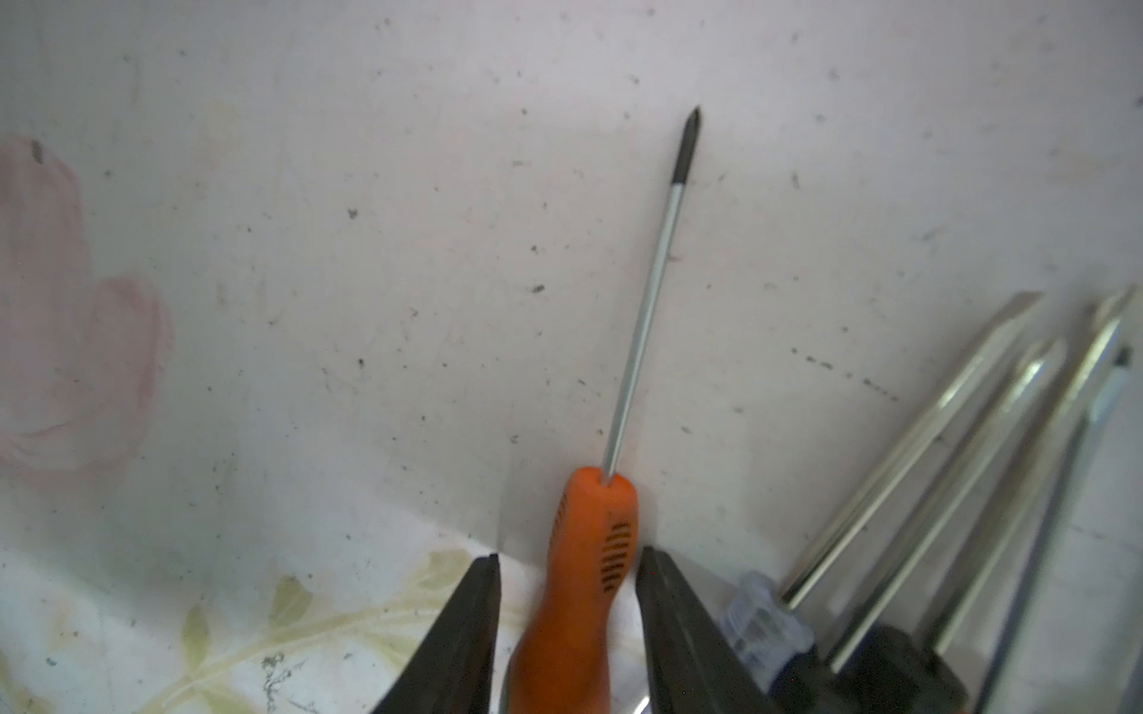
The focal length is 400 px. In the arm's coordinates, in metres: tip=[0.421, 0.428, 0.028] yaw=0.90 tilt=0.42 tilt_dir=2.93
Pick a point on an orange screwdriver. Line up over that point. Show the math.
Orange screwdriver: at (587, 557)
Where the gripper would land: (567, 579)
Offset right in the image ~ 0.005 m
Offset up in the image ~ 0.009 m
Image right, in the arm's axes = (cos(yaw), sin(yaw)) = (cos(0.90), sin(0.90)) = (0.622, 0.783)
Image up, in the arm's axes = (-sin(yaw), cos(yaw)) = (-0.783, 0.622)
Move = offset right * image right + offset up * image up = 0.005 * (0.622, 0.783) + 0.009 * (-0.783, 0.622) = (-0.004, 0.010) m
Goal = tip + move = (0.421, 0.428) + (-0.004, 0.010) = (0.417, 0.438) m
Length of the move = sqrt((-0.004)**2 + 0.010**2) = 0.011 m
Lined up before moving (within 0.02 m)? 0.011 < 0.02, so yes
